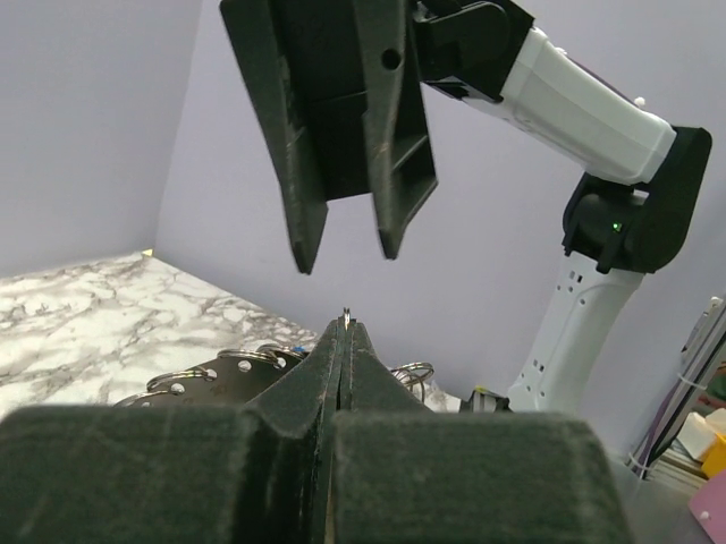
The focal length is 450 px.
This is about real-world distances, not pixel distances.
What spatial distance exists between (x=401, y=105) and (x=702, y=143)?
0.310m

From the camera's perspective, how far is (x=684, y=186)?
14.64 inches

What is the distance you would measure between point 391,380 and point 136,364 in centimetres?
58.8

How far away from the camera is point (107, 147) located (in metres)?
0.754

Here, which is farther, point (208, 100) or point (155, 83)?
point (208, 100)

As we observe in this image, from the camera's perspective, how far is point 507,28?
27.1cm

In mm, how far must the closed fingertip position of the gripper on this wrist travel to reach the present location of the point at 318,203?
77

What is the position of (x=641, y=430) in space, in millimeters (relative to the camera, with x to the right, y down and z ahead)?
(478, 265, 762)

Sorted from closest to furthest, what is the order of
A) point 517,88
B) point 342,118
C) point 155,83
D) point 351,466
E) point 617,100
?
point 351,466, point 342,118, point 517,88, point 617,100, point 155,83

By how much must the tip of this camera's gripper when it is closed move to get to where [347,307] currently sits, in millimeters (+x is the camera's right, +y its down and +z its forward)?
(-30, 41, 730)

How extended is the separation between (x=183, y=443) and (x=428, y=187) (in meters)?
0.198

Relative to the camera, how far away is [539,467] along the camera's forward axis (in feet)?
0.102

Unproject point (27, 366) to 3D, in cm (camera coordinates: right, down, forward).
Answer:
(-39.7, 10.5, 51.5)

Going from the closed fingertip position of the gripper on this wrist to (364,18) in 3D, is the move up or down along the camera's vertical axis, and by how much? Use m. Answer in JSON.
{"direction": "up", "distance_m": 0.123}

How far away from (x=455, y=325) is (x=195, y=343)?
0.455 metres

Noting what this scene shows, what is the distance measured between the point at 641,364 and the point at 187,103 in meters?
0.970

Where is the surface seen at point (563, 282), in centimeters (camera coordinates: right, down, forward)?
(20.0, 0.5, 44.9)

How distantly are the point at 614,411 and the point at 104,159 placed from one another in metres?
0.993

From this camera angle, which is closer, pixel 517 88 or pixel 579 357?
pixel 517 88

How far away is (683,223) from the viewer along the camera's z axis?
385 mm

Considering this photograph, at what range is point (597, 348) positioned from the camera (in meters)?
0.443

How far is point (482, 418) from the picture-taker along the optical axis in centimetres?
3.4

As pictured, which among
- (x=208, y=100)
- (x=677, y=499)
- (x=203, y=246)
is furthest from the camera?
(x=203, y=246)

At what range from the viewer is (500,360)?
0.824 m

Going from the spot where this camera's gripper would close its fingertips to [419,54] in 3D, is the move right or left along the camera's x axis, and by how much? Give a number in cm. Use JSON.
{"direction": "right", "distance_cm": 3.9}

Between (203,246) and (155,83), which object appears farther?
(203,246)

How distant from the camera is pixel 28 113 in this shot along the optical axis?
2.006 ft
